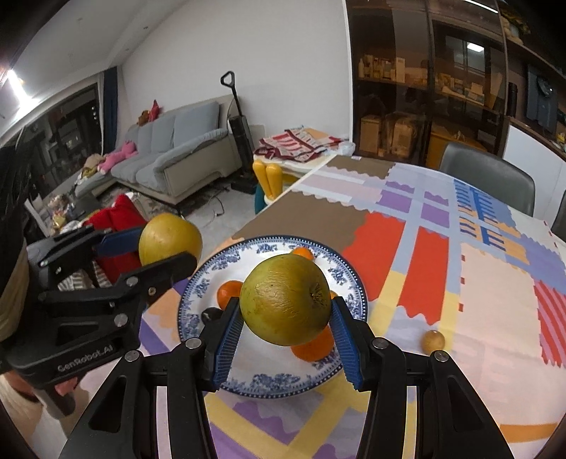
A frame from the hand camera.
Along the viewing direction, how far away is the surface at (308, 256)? roughly 0.268 meters
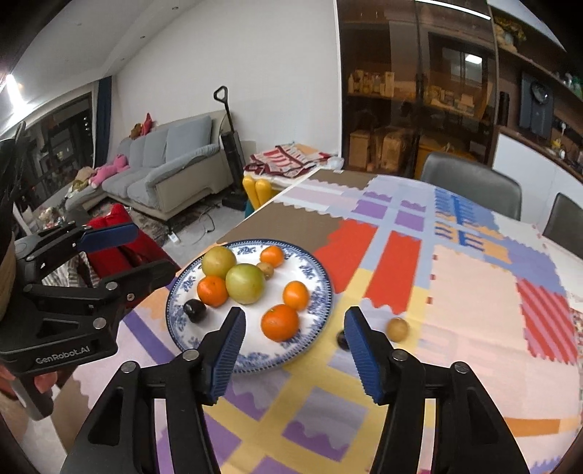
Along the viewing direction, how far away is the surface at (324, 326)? roughly 0.234 meters
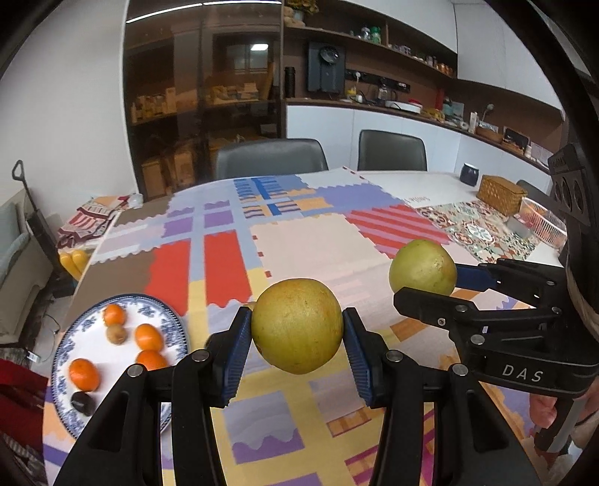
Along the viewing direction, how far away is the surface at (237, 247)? roughly 0.372 meters
